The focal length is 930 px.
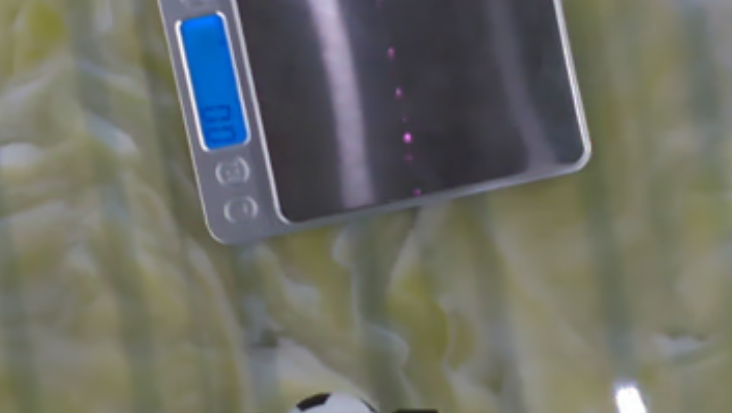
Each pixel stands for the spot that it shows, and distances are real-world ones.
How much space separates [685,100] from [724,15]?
31 millimetres

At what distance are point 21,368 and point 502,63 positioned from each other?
0.19 m

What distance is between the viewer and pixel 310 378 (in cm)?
31.6

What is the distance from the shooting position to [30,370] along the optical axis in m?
0.31

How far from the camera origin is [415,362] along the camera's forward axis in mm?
317

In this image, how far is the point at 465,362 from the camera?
31.7cm

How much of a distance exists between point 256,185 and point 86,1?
85 millimetres

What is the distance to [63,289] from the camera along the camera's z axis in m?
0.31

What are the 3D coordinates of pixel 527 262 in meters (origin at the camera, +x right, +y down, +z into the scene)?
(0.054, 0.019, 0.317)

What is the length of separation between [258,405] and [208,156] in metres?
0.09

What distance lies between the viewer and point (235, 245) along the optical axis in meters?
0.31

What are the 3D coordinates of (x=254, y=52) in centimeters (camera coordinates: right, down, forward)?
(-3.6, -5.0, 30.0)

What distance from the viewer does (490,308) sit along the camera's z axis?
317mm

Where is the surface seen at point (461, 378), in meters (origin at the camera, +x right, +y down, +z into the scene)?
(0.032, 0.058, 0.317)

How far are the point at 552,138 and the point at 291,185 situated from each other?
86 millimetres

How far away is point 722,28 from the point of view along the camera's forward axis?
316 millimetres

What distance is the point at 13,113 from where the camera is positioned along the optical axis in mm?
311

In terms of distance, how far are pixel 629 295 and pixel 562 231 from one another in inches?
1.22
